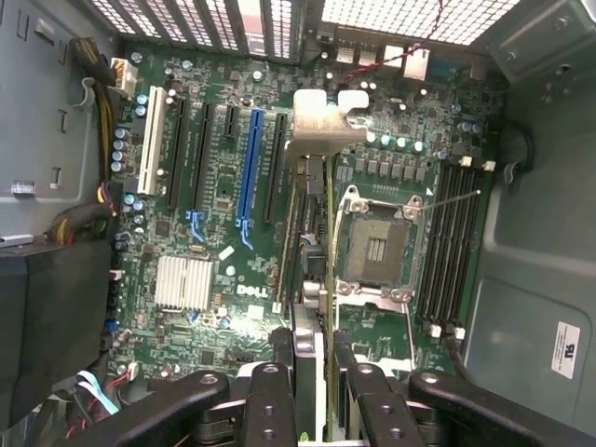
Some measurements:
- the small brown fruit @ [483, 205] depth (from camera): no small brown fruit visible
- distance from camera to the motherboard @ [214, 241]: 31 centimetres
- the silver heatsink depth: 30 centimetres
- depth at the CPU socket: 31 centimetres
